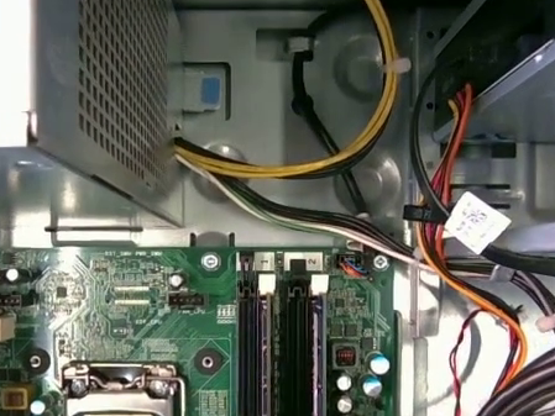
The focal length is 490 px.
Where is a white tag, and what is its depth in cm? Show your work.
Pixel: (475, 221)
Opposite edges: (454, 206), (495, 238)
Size in pixels = √((495 − 454)² + (238 − 206)²) = 52 px
Real size ≈ 1.4 cm
Distance from the camera = focal length × real size / size in pixels = 490 × 1.4 / 52 = 13.2 cm
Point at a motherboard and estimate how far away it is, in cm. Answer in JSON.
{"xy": [46, 394], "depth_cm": 21.0}
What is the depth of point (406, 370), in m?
0.22
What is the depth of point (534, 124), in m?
0.19
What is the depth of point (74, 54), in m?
0.09
